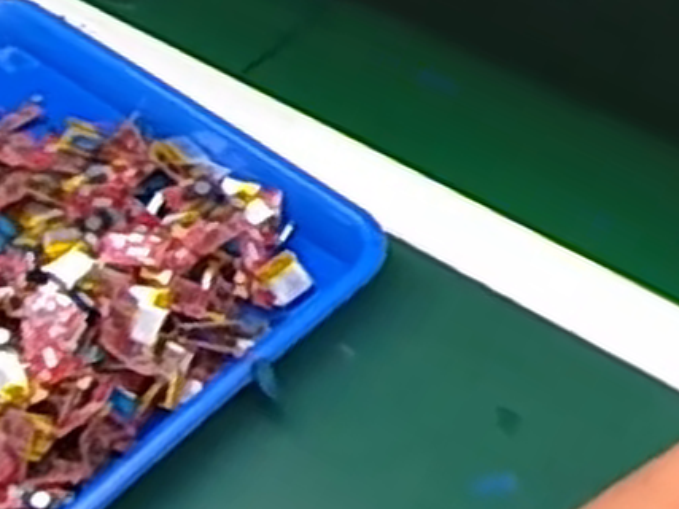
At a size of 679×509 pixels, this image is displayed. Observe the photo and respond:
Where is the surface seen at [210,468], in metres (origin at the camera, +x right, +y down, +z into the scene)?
(-0.052, 0.089, 0.534)

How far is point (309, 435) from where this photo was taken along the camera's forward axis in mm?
542

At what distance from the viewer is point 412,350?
560 millimetres

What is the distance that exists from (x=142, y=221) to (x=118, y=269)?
0.03 m

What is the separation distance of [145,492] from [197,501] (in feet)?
0.07

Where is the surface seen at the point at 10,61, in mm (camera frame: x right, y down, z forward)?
(-188, -112, 743)

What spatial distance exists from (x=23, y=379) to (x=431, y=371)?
172 mm

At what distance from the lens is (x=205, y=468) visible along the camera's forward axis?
0.53 m

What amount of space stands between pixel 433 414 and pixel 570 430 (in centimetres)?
6.0

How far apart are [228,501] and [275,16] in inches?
11.82

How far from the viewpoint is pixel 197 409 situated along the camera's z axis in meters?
0.54

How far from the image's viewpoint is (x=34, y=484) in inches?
21.09

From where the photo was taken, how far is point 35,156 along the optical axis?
0.65m

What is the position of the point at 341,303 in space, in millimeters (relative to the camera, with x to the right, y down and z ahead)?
(1, 22, 573)

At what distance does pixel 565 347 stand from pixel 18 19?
389 mm

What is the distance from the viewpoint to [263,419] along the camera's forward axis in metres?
0.54

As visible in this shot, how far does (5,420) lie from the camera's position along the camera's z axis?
0.54 m

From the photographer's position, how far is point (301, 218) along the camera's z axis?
621 millimetres
